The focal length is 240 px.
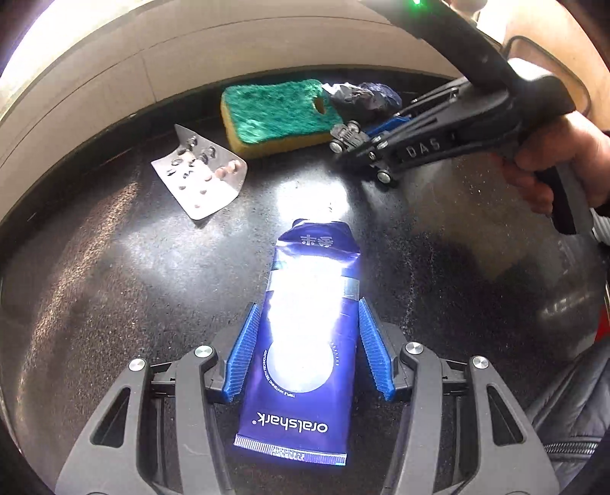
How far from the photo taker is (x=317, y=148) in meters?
0.211

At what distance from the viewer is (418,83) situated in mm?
293

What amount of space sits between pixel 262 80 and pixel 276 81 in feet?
0.059

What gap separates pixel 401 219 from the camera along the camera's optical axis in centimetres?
17.7

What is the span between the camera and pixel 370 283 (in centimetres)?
15.1

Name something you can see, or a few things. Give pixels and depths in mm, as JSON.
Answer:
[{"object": "green-topped sponge", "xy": [276, 110], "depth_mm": 177}, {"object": "deep blue toothpaste tube", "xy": [305, 343], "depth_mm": 102}, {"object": "silver blister pack", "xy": [202, 179], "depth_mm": 185}]

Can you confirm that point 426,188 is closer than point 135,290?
No

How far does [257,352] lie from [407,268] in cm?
11.7

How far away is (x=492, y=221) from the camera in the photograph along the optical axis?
186 mm

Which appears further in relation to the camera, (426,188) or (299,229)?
(426,188)

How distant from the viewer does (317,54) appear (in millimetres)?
226

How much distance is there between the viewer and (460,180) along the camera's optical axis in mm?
209

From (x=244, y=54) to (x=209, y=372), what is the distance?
0.299 metres

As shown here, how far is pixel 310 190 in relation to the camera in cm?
18.6

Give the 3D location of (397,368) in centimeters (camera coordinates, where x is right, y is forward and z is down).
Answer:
(3.2, 6.9, 4.2)

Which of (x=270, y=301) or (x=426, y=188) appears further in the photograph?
(x=426, y=188)

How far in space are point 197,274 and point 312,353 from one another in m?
0.096

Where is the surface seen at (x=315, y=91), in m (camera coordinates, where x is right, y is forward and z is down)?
(0.009, 0.186, -0.147)
